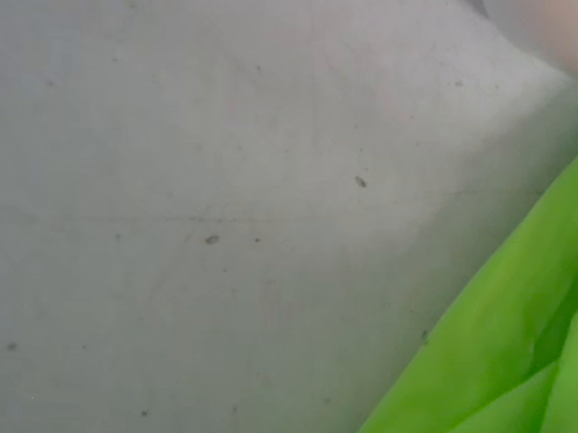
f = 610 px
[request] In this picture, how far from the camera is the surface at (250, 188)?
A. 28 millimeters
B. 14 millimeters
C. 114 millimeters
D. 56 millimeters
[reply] C.
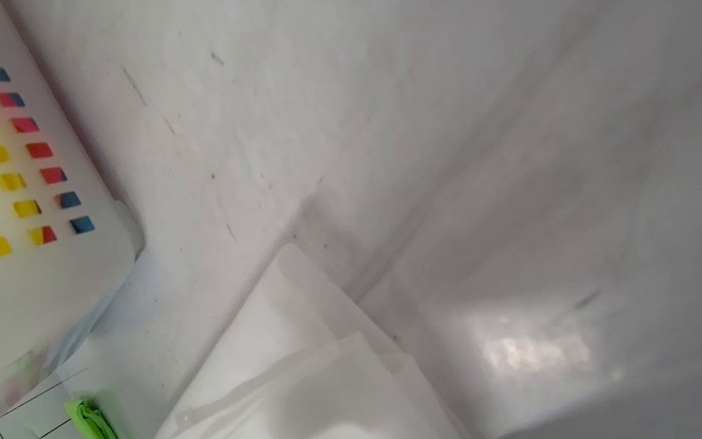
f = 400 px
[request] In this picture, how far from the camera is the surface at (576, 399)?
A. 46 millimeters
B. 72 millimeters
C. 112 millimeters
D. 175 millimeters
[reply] B.
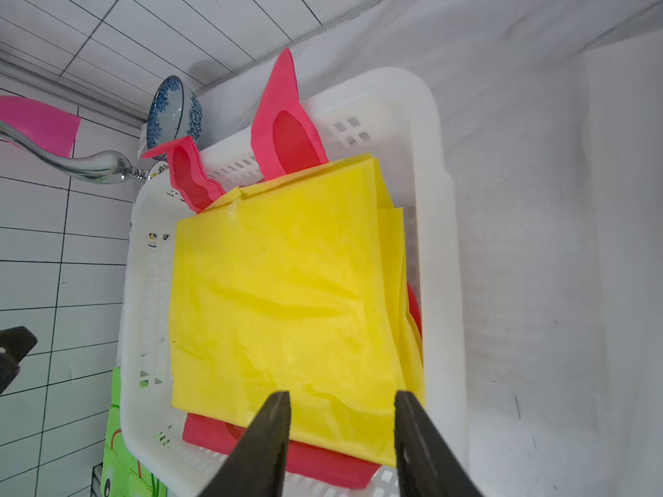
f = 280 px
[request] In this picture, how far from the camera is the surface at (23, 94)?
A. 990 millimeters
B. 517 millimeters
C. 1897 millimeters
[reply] B.
